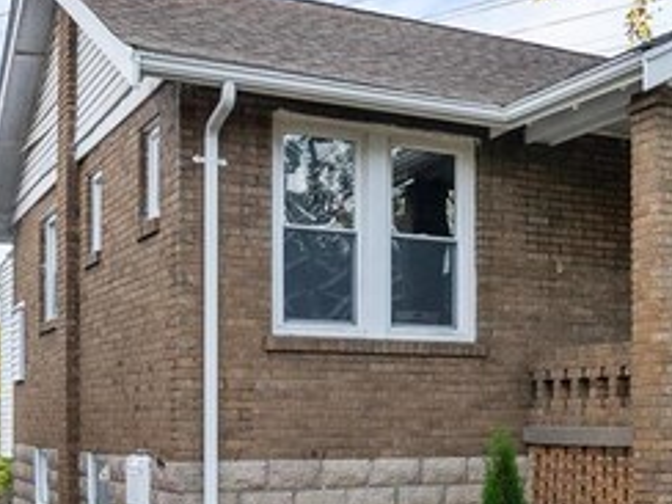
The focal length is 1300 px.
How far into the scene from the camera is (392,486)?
10.5m

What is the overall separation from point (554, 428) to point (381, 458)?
1464 millimetres

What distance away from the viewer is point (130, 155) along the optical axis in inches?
459

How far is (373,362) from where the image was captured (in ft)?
34.6

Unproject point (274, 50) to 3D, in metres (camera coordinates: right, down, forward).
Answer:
(-0.49, -1.64, 10.76)

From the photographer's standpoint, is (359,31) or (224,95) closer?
(224,95)

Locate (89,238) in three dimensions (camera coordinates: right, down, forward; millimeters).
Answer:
(-2431, -140, 13542)

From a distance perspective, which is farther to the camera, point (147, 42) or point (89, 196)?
point (89, 196)

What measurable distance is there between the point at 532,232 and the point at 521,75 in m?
1.77

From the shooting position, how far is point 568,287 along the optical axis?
11.4 meters

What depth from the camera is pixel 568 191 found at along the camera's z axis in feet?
37.5

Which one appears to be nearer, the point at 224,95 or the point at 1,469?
the point at 224,95

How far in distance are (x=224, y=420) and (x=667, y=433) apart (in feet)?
10.9

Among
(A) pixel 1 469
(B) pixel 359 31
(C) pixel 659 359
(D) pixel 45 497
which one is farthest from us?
(A) pixel 1 469

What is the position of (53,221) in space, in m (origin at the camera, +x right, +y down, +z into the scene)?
(-3.07, -0.34, 14.97)

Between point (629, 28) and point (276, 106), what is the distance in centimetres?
1465

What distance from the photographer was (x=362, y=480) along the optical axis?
1040cm

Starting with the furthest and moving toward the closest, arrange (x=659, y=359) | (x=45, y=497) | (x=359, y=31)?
(x=45, y=497) > (x=359, y=31) > (x=659, y=359)

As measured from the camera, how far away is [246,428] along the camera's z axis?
397 inches

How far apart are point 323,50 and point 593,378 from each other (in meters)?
3.64

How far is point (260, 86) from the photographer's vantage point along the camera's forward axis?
982 cm

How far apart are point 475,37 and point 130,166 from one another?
174 inches

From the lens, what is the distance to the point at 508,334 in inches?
437
